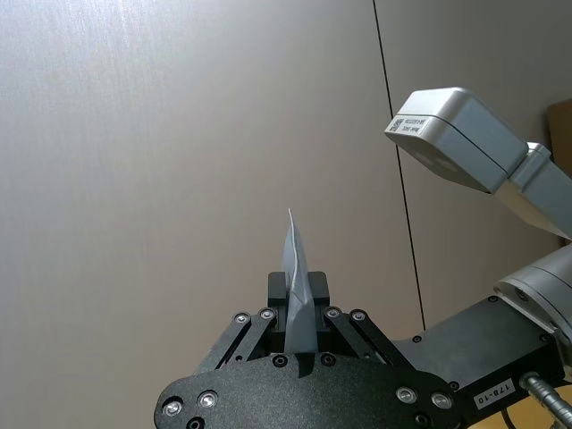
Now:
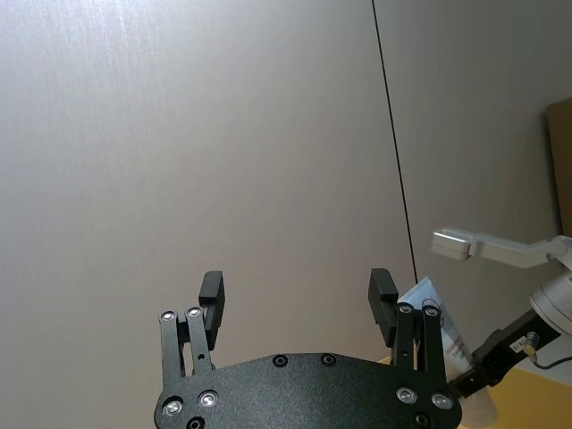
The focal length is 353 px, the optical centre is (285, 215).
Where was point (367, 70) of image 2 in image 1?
[368, 70]
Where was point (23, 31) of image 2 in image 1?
[25, 32]
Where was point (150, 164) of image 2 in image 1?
[151, 165]
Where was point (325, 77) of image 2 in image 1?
[326, 77]
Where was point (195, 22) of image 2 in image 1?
[196, 23]
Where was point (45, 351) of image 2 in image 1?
[46, 350]
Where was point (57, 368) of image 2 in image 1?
[59, 367]
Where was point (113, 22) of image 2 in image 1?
[114, 23]
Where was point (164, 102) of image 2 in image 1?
[166, 102]
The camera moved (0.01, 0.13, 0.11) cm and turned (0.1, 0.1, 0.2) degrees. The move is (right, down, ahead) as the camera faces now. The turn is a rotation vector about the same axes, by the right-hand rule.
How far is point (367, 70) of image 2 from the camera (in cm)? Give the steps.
In image 1: (368, 70)
Lens distortion: small
Corrected for the turn = (368, 70) rotated by (-0.1, -0.1, -0.2) degrees = (367, 70)
Disparity in x = 367 − 367 = 0 px, too small to triangulate
Depth ≈ 58.1 cm
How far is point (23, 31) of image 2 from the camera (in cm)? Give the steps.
In image 1: (25, 32)
Lens distortion: small
Corrected for the turn = (25, 32) rotated by (-0.1, -0.1, -0.2) degrees = (24, 33)
Disparity in y = 33 − 31 = 2 px, too small to triangulate
Depth ≈ 37.3 cm
